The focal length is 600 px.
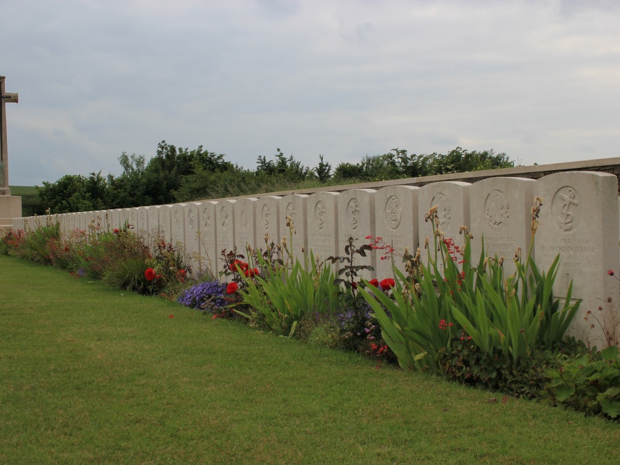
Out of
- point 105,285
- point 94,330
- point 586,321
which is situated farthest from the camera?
point 105,285

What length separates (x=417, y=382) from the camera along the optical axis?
4110mm

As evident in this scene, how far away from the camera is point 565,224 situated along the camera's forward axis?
406 cm

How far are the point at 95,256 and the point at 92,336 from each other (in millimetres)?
5373

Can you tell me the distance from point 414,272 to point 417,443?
1.43 m

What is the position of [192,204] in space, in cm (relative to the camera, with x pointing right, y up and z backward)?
(-184, 44, -944)

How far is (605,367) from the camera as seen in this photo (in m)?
3.47

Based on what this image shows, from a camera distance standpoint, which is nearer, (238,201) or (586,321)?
(586,321)

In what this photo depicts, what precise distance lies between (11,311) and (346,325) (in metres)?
4.47

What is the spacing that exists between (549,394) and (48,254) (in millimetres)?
13580

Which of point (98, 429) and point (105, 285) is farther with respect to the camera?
point (105, 285)

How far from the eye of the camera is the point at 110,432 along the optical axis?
10.9 feet

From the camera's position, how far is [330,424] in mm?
3400

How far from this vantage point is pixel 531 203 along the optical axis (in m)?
4.32

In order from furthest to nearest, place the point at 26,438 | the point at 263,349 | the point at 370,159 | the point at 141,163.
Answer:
the point at 141,163
the point at 370,159
the point at 263,349
the point at 26,438

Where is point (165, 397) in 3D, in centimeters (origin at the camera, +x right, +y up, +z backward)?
(-94, -108, -393)

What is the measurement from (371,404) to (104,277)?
7209 mm

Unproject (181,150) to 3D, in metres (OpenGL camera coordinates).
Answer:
(-7.15, 4.54, -33.51)

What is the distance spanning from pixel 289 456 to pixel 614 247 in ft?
8.01

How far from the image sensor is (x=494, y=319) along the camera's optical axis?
12.9 feet

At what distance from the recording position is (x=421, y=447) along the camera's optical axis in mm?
3077

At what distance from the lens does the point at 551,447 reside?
304 cm

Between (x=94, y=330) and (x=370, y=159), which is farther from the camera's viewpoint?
(x=370, y=159)
